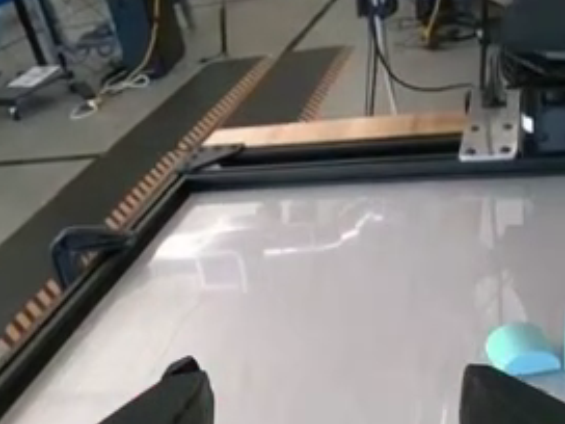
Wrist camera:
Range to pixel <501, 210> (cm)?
55.0cm
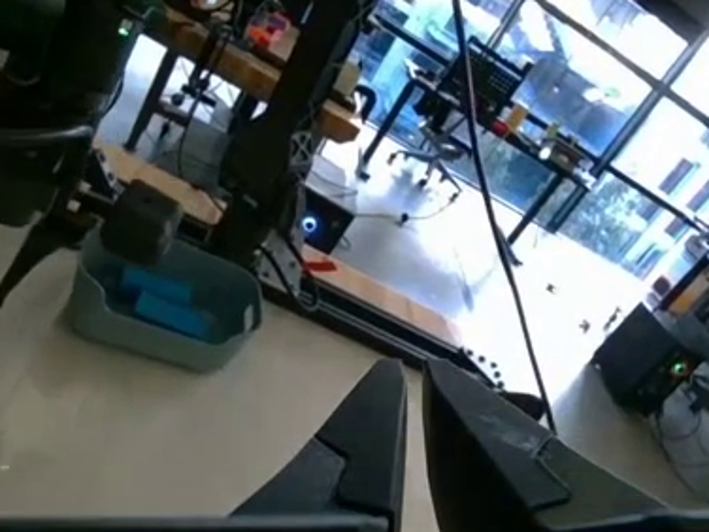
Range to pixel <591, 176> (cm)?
468.3cm
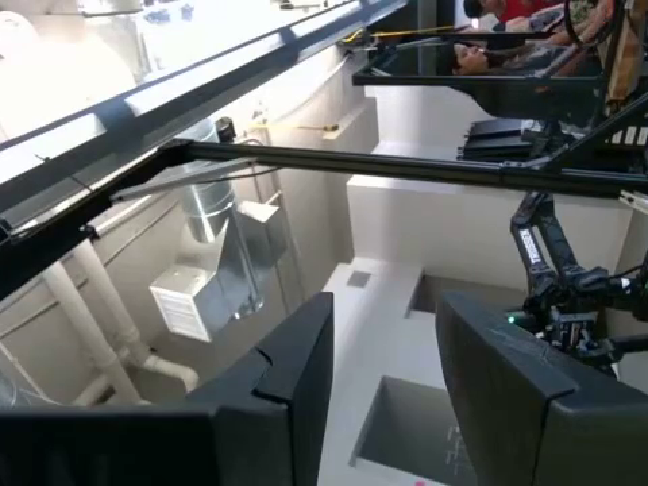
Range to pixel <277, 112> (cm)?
315.4cm
